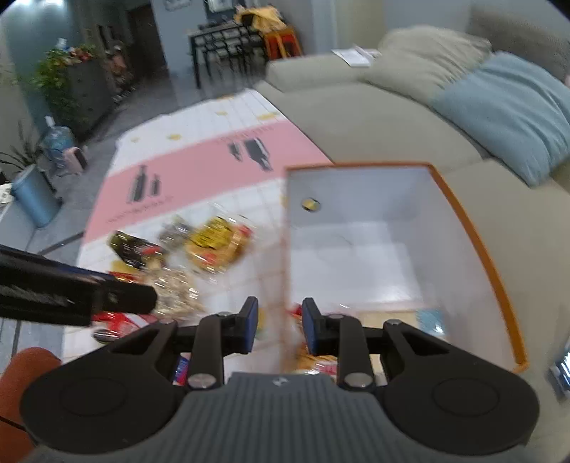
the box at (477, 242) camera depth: 0.229 metres
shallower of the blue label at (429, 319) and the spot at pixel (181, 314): The blue label at (429, 319)
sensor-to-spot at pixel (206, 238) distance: 0.388 metres
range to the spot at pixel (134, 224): 0.481 metres
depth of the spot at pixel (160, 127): 0.850 metres
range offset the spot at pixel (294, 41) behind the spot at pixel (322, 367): 1.958 metres
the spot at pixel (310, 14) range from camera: 1.818 metres
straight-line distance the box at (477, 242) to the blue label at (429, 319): 0.103 metres
